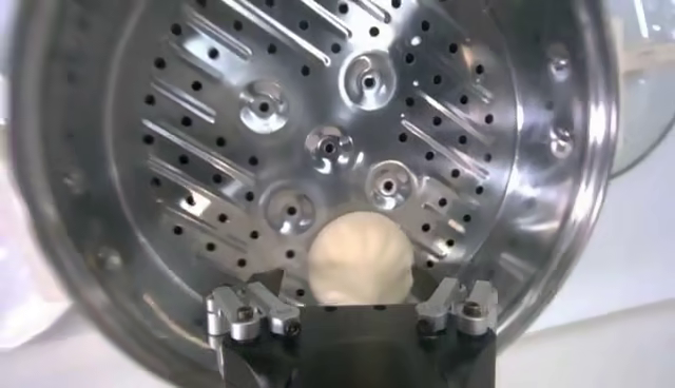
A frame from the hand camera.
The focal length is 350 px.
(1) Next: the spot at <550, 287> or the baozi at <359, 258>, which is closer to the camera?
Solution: Pretty sure it's the spot at <550, 287>.
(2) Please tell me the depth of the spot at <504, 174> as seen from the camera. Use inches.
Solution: About 9.7 inches.
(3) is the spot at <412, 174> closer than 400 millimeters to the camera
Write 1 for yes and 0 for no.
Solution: 1
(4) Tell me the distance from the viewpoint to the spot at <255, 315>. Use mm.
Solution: Roughly 155 millimeters from the viewpoint.
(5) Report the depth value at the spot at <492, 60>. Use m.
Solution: 0.233 meters.
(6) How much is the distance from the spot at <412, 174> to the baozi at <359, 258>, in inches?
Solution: About 2.8 inches apart.
